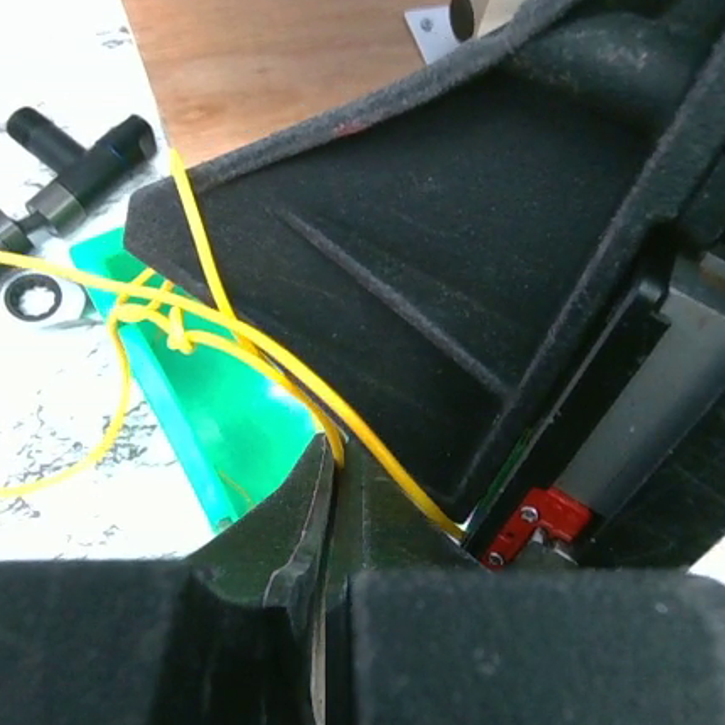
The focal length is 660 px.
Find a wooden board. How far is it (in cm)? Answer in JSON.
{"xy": [255, 46], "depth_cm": 39.5}
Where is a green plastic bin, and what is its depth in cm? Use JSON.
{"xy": [235, 429], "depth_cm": 33.1}
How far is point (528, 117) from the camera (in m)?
0.08
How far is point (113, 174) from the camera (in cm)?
34.5
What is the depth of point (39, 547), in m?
0.30
